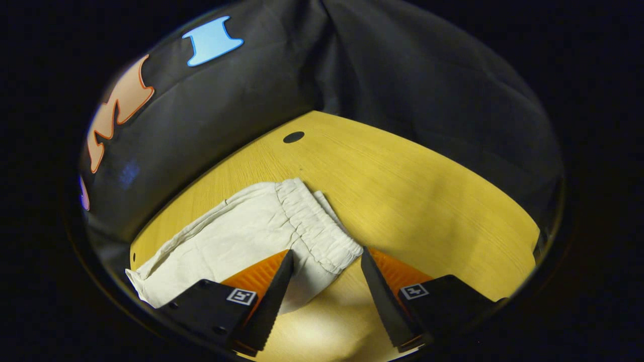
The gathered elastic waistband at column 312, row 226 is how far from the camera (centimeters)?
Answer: 16.6
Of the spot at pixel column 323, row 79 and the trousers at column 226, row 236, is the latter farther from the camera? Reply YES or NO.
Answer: NO
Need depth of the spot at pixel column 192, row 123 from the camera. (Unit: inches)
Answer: 11.5
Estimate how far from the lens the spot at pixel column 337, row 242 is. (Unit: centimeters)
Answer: 14.7
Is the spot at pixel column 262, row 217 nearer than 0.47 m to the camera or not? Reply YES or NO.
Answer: YES
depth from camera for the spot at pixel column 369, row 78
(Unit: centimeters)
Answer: 45.9
